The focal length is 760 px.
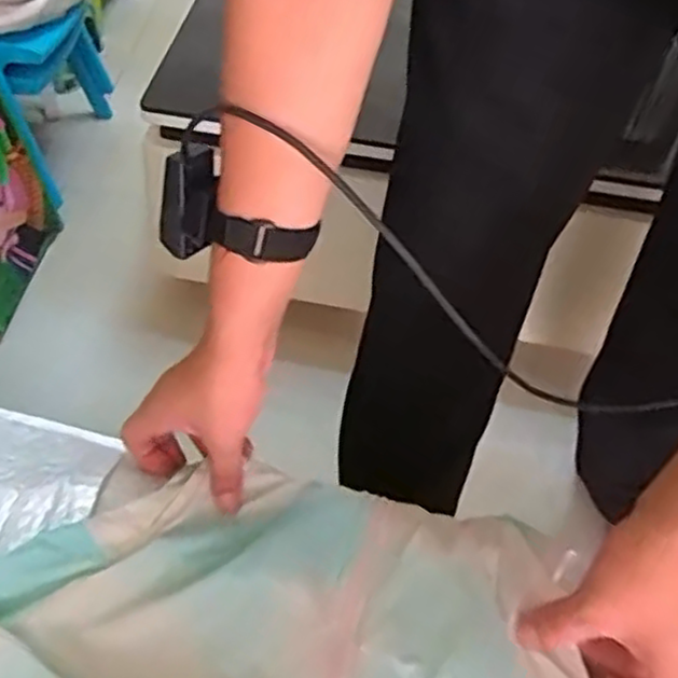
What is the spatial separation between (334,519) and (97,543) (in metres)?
0.16

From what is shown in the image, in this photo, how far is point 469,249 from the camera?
629 millimetres

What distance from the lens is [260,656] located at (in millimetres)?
453

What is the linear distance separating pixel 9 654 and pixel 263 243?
264mm

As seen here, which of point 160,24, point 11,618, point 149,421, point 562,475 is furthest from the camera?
point 160,24

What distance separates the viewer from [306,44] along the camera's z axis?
38.2 centimetres

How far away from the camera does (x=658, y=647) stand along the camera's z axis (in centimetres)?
43.2

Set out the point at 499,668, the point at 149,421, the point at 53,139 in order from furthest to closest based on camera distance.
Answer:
1. the point at 53,139
2. the point at 149,421
3. the point at 499,668

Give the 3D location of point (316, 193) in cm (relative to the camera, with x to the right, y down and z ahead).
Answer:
(-1.4, -8.8, 45.2)

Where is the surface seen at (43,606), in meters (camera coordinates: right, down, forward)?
(-0.170, 0.152, 0.442)

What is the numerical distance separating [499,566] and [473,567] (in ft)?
0.05

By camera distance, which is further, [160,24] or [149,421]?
[160,24]

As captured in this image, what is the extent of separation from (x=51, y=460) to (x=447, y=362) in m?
0.41

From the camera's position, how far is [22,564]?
0.46 metres

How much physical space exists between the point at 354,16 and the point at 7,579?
0.38m

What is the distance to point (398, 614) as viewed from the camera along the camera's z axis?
0.49 metres

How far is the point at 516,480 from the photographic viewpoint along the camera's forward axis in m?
1.11

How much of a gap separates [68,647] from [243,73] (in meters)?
0.33

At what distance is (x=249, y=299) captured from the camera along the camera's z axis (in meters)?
0.47

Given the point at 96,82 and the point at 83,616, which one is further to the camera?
the point at 96,82

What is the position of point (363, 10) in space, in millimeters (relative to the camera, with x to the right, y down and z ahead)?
(14, -173, 387)

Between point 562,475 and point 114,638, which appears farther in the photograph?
point 562,475

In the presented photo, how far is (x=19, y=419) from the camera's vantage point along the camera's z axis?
1.880ft
